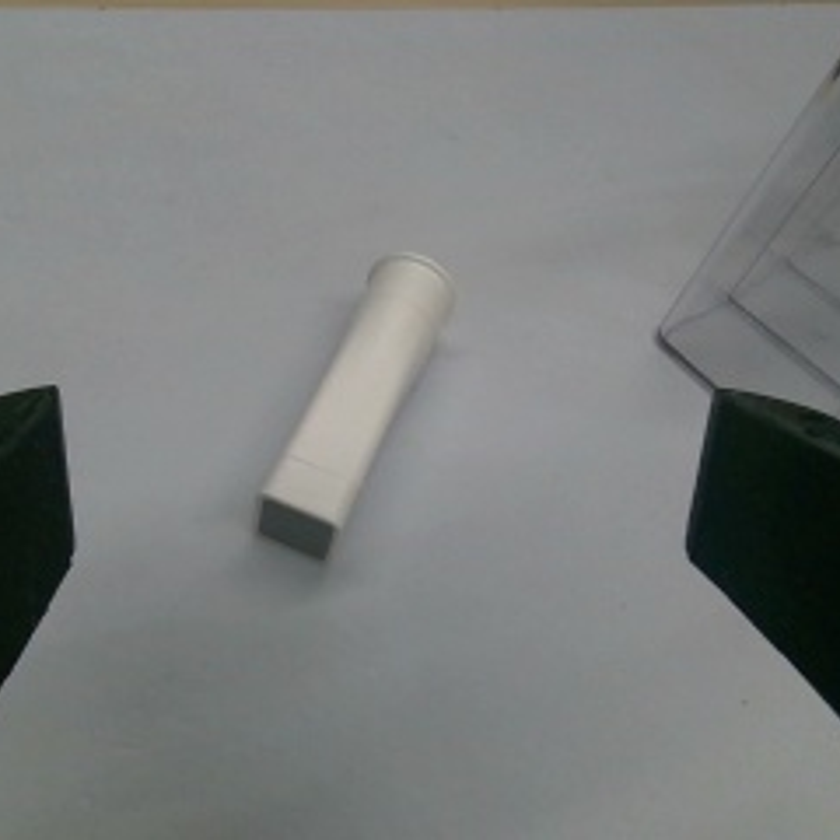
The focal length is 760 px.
[request] Teleop here, how wide is the white tube so I can set the jaws? (in millimeters)
[reply] 20
[request] i need the depth for the white tube
(in millimeters)
[reply] 185
